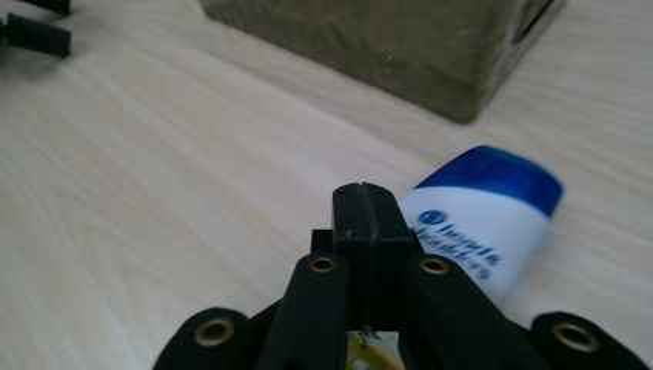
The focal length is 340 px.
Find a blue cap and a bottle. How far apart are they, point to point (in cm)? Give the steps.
Blue cap: at (488, 170), depth ≈ 13.8 cm
Bottle: at (476, 210), depth ≈ 12.8 cm
Offset across the image ≈ 1.8 cm
Depth offset = 13.8 − 12.8 = 1.0 cm
Straight-line distance = √(offset across the image² + depth offset²) = √(1.8² + 1.0²) = 2.1 cm
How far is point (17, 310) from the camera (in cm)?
17.2
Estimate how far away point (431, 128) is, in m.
0.195
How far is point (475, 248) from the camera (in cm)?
12.3
